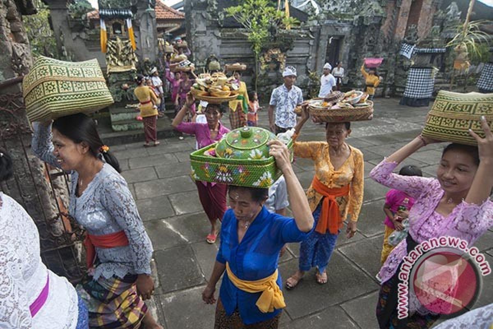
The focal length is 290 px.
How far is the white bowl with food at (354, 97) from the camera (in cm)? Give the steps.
Endpoints: (343, 101), (363, 92)
Physical size ≈ 19.4 cm
Size in pixels = √((363 − 343)² + (101 − 92)²) = 22 px
Distance from the camera = focal length × physical size ÷ size in pixels = 290 × 19.4 ÷ 22 = 255.7 cm
